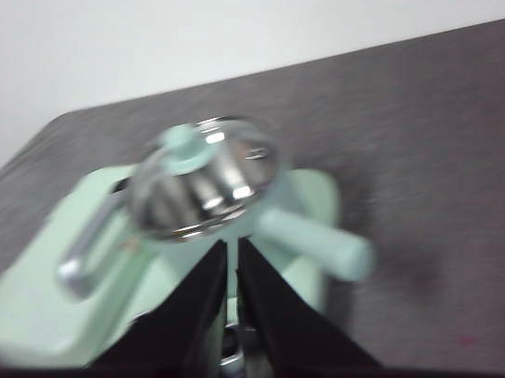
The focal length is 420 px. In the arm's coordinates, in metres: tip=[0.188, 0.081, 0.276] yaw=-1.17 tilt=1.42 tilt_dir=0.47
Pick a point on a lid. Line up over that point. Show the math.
Lid: at (205, 176)
Going straight down, the gripper lands: below the picture
Gap right in the picture: about -0.067 m
Gap up in the picture: about 0.210 m
Picture right, in the arm's axes = (cos(yaw), sin(yaw)) = (cos(-1.17), sin(-1.17)) = (0.390, -0.921)
Picture up, in the arm's axes = (-sin(yaw), cos(yaw)) = (0.921, 0.390)
Move = gap right * picture right + gap up * picture up = -0.067 * (0.390, -0.921) + 0.210 * (0.921, 0.390) = (0.167, 0.144) m
New position = tip + move = (0.188, 0.081) + (0.167, 0.144) = (0.355, 0.225) m
Distance to move = sqrt(0.167^2 + 0.144^2) = 0.221 m
Already lined up (within 0.02 m)? 0.221 >= 0.02, so no
